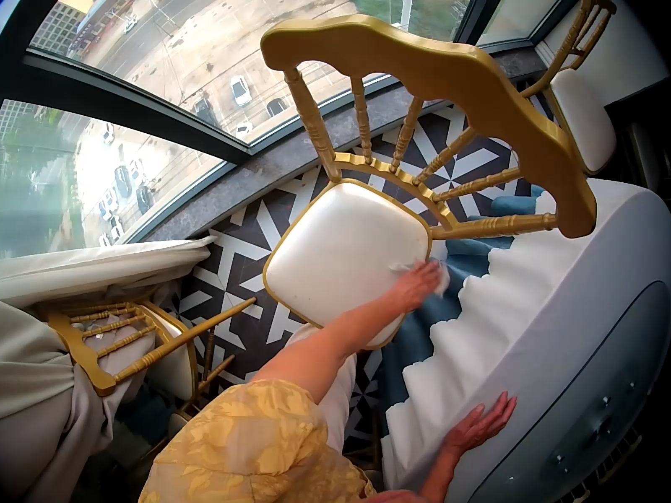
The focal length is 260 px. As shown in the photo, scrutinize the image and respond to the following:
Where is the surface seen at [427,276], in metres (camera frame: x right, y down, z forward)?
(0.228, 0.061, 0.608)

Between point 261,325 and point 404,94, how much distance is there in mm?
1208

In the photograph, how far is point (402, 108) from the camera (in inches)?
33.10

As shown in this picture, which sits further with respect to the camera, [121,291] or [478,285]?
[121,291]

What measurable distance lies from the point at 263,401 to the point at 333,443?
0.549 metres

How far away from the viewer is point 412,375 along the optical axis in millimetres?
607

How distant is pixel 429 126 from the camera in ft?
3.162

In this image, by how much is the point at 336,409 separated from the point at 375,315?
47.6 cm

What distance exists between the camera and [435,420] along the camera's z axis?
1.397 ft

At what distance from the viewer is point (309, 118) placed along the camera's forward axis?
13.96 inches

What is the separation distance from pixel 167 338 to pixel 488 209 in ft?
4.336

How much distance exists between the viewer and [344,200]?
0.643m

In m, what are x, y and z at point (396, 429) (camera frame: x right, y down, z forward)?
(0.179, 0.490, 0.572)

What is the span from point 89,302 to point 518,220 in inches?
42.71

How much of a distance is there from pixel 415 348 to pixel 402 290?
304 mm

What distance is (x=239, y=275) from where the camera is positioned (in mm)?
1165

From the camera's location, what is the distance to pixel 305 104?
32.1 cm

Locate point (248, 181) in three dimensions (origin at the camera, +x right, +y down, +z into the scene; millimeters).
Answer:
(-346, -281, 961)

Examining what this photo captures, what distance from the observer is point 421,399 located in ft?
1.657
